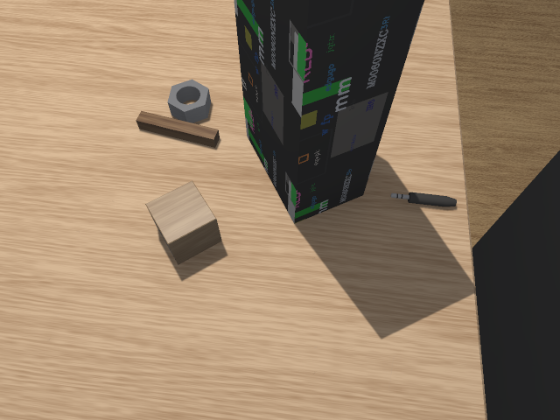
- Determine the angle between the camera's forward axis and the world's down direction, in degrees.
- 29°
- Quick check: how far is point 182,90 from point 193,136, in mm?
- 48 millimeters
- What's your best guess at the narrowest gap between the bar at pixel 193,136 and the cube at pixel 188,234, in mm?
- 56 millimeters
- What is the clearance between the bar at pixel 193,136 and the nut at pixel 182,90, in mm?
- 5 millimeters
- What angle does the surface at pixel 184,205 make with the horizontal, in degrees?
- 0°
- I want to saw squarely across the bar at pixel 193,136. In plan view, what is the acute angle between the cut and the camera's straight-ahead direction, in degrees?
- 17°
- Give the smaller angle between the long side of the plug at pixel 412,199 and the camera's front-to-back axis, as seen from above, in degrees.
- 83°
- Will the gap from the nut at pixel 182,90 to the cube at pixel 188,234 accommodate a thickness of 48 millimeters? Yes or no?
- yes
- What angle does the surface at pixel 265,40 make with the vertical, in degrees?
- 0°
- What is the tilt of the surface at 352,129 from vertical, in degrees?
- 0°
